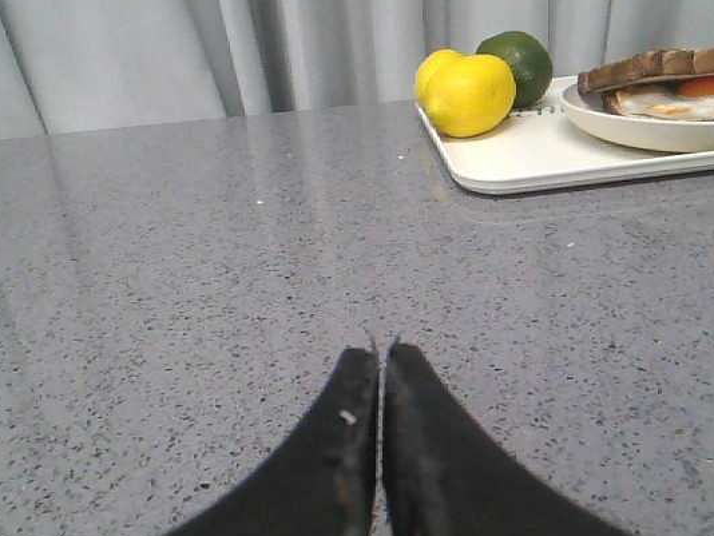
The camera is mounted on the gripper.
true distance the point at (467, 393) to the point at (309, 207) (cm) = 22.3
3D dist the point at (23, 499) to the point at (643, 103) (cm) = 44.6
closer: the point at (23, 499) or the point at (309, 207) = point at (23, 499)
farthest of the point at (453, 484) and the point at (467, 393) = point at (467, 393)
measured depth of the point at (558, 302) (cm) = 29.2
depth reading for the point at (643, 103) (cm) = 46.9
